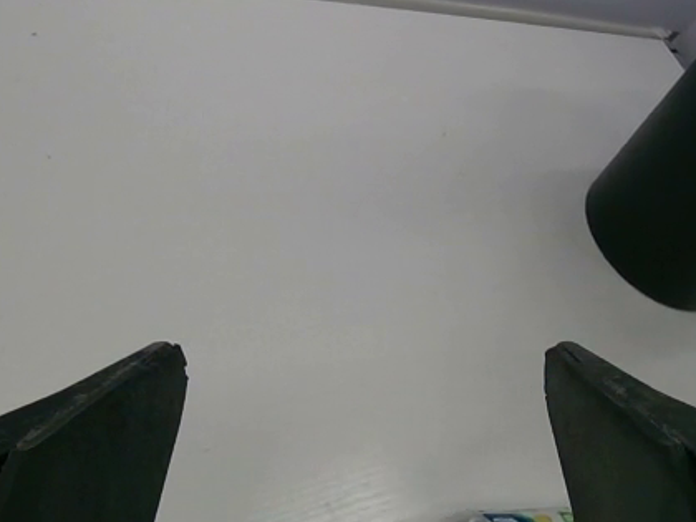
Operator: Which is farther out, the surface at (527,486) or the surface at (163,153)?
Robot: surface at (163,153)
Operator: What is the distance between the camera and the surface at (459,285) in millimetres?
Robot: 532
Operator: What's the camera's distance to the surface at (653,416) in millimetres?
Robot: 93
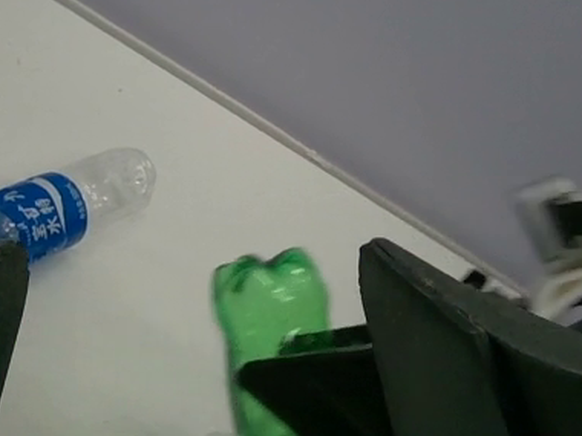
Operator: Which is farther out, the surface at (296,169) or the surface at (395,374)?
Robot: surface at (296,169)
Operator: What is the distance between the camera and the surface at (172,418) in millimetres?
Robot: 476
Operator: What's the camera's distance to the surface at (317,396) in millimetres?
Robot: 273
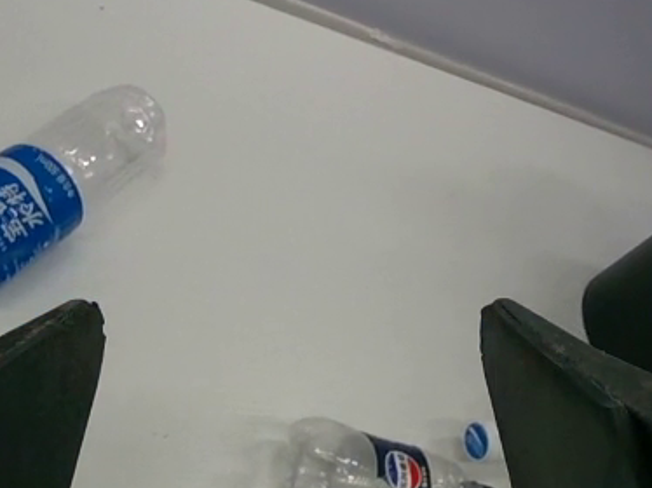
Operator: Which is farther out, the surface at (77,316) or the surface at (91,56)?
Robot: surface at (91,56)
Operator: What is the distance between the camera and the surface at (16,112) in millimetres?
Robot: 481
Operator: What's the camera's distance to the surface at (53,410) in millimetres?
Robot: 122
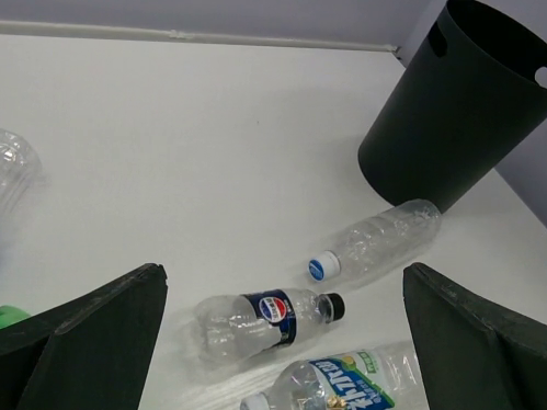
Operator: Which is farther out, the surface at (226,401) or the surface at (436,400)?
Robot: surface at (226,401)
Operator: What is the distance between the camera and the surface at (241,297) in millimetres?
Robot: 398
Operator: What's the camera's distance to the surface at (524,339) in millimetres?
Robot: 75
